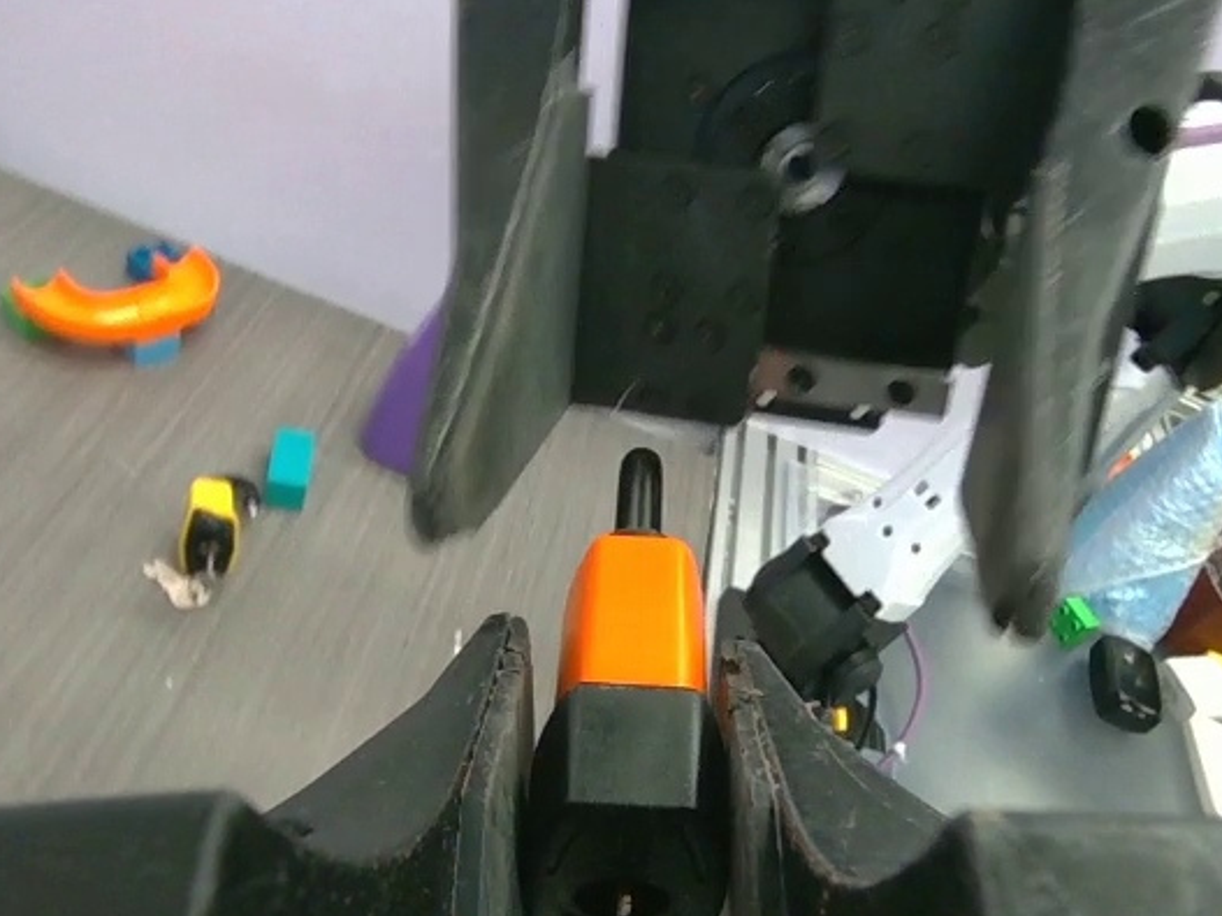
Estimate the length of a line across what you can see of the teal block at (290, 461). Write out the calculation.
True span ≈ 5.6 cm
Edges: (281, 509), (298, 427)
Span in the image = √((298 − 281)² + (509 − 427)²) = 84 px
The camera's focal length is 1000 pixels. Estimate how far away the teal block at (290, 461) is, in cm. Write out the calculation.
Distance = focal length × true span / span in the image = 1000 × 5.6 / 84 = 66.7 cm
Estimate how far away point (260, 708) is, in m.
0.551
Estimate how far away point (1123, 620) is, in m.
0.869
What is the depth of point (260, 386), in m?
0.715
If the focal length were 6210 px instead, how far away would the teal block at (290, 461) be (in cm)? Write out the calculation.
Distance = focal length × true span / span in the image = 6210 × 5.6 / 84 = 414.0 cm
